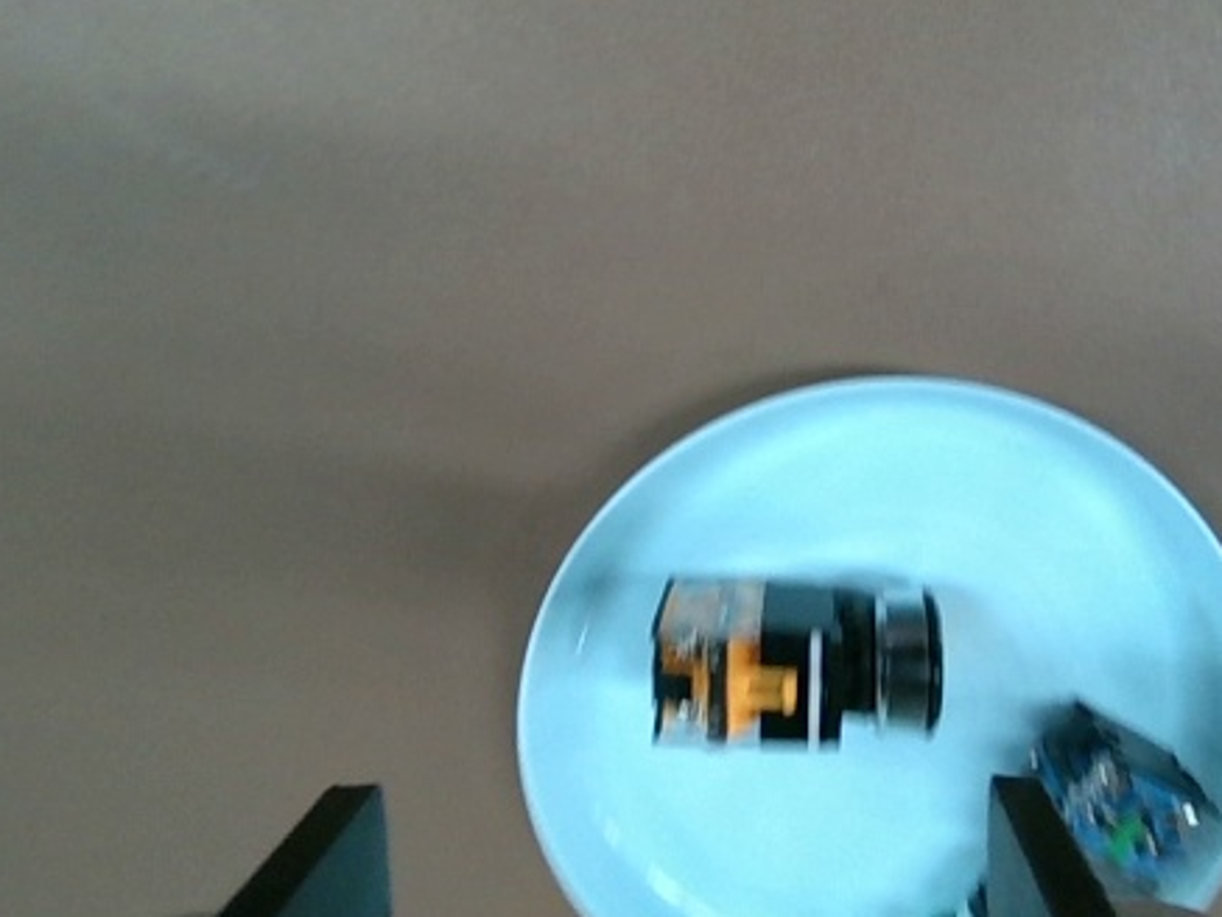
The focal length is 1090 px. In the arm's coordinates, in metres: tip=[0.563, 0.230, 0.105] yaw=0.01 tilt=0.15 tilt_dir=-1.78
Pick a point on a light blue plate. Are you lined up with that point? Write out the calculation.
Light blue plate: pixel (767, 882)
Spot straight below the gripper: (735, 541)
Offset right in the picture ~ 0.006 m
Offset up in the picture ~ -0.097 m
Picture right, in the arm's axes = (cos(yaw), sin(yaw)) = (cos(0.01), sin(0.01)) = (1.000, 0.010)
Picture up, in the arm's axes = (-sin(yaw), cos(yaw)) = (-0.010, 1.000)
Move = offset right * picture right + offset up * picture up = 0.006 * (1.000, 0.010) + (-0.097) * (-0.010, 1.000) = (0.007, -0.097) m
Target = tip + move = (0.563, 0.230) + (0.007, -0.097) = (0.570, 0.133) m
Length of the move = sqrt(0.007**2 + (-0.097)**2) = 0.097 m
Lined up (within 0.02 m)? 0.097 >= 0.02, so no
